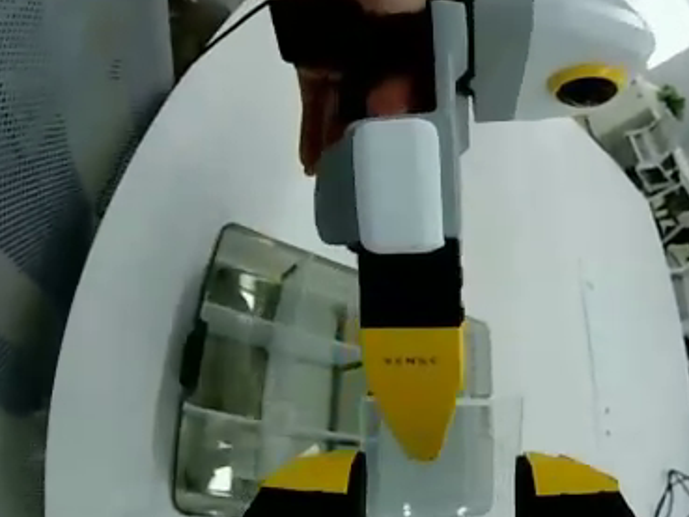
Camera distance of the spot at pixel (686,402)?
Measured from the camera, the spot at pixel (686,402) is 25.4 inches away.

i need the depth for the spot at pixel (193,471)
The spot at pixel (193,471) lies at roughly 8.0 inches from the camera.

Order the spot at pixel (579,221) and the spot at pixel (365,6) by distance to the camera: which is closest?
The nearer to the camera, of the spot at pixel (579,221) and the spot at pixel (365,6), is the spot at pixel (365,6).

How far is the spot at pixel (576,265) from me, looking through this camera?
Relative to the camera, the spot at pixel (576,265) sits at a depth of 20.7 inches.

